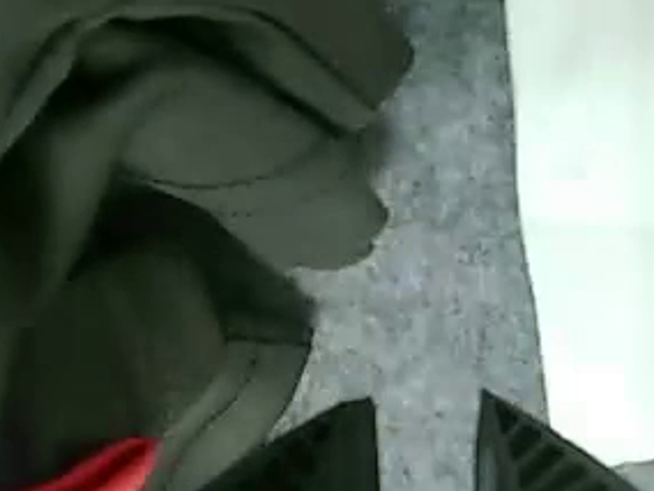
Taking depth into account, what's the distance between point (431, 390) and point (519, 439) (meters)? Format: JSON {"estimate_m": 0.059}
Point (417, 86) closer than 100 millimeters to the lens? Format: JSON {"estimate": false}
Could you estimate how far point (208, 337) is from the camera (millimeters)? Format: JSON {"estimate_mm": 163}
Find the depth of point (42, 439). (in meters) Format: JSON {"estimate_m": 0.144}
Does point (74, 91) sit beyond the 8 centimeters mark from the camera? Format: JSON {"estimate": true}
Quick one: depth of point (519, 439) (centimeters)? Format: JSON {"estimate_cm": 12.3}
